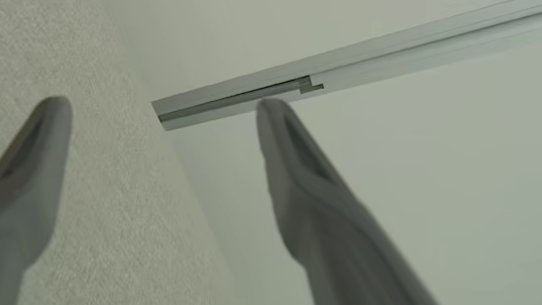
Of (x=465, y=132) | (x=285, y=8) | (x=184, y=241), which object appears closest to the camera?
(x=184, y=241)

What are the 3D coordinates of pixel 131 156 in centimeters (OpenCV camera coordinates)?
(-10.0, 0.3, 35.3)

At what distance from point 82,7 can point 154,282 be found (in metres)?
0.202

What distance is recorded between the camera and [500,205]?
2.953ft

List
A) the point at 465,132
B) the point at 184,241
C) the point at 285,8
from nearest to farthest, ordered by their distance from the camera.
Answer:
the point at 184,241, the point at 285,8, the point at 465,132

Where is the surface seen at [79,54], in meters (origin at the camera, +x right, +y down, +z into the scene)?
(-0.127, -0.064, 0.310)

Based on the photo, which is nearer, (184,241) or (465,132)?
(184,241)

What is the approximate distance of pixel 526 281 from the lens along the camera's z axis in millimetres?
995

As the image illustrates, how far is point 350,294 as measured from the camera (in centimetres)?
7.3

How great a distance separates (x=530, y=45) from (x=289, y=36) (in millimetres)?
333

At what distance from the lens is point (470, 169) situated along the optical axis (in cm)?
86.1

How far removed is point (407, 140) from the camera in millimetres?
830

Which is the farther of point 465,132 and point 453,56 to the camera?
point 465,132

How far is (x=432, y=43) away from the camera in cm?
73.7

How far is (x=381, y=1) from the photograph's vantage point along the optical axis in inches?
27.23

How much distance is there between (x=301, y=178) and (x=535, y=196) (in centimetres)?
90.6

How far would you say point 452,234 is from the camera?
935mm

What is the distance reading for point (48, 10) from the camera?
0.286m

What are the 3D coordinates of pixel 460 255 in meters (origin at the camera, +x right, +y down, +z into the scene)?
(0.321, 0.172, 0.960)

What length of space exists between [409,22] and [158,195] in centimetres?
47.9

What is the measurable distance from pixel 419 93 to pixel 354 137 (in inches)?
4.62

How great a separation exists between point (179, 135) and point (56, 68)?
1.763 ft
